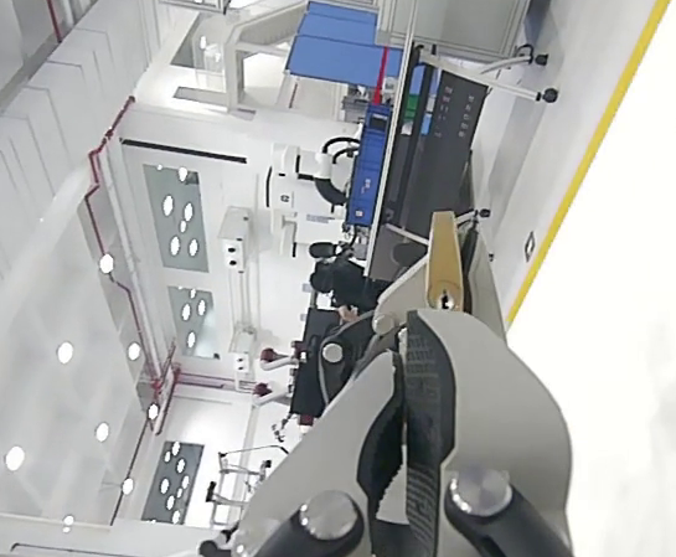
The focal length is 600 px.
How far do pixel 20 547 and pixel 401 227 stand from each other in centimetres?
347.3

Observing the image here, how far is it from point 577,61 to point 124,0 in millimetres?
4061

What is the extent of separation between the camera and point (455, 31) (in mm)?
3211

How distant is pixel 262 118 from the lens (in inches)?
224.73

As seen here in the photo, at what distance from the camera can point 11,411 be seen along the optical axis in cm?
462.9

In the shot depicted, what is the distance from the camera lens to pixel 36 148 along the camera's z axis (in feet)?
14.287

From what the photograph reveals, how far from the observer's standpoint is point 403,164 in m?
3.201

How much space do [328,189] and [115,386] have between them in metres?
3.544

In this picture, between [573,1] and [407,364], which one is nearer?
[407,364]

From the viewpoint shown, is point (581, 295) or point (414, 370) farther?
point (581, 295)

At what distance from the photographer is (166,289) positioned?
6607 mm

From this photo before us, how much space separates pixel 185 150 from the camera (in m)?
5.935

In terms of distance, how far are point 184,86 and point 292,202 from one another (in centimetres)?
222.2

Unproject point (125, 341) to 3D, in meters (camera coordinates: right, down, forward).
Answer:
(-2.223, 0.667, 6.355)

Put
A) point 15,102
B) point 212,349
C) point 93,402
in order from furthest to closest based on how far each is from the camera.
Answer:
point 212,349, point 93,402, point 15,102

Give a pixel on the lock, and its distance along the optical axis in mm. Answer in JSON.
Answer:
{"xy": [445, 262], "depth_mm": 206}

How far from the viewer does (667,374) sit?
34.6 centimetres

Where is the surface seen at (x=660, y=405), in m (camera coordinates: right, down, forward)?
(0.198, 0.076, 0.348)
